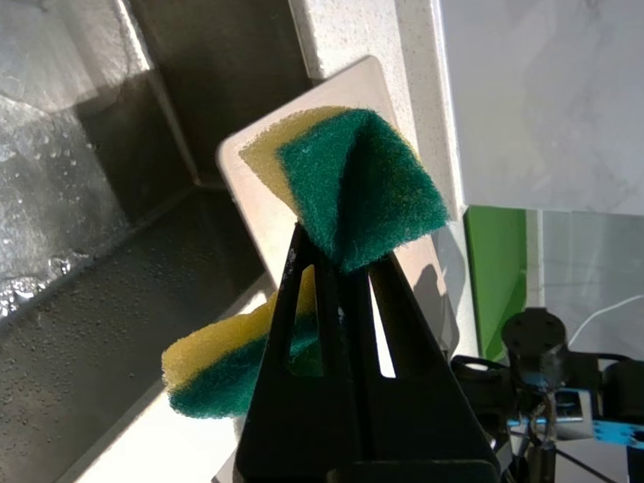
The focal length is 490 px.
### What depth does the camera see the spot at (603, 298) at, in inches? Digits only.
41.3

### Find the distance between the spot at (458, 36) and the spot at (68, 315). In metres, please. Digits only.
0.490

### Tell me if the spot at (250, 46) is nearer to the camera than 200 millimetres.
no

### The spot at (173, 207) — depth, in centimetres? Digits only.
56.8

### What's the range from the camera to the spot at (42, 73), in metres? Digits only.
0.450

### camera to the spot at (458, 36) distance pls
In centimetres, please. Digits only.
54.2

